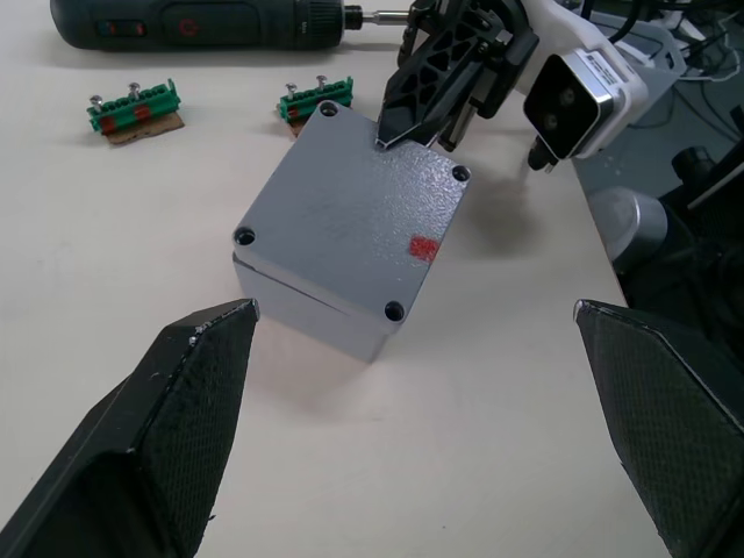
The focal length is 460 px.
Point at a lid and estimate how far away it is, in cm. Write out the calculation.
Location: (349, 199)
Endpoints: (273, 175), (434, 255)
Size in the image = √((434 − 273)² + (255 − 175)²) = 180 px
Physical size ≈ 6.8 cm
Depth = focal length × physical size ÷ size in the image = 460 × 6.8 ÷ 180 = 17.4 cm
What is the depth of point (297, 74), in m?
0.298
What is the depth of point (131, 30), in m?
0.265
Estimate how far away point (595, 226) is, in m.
0.272
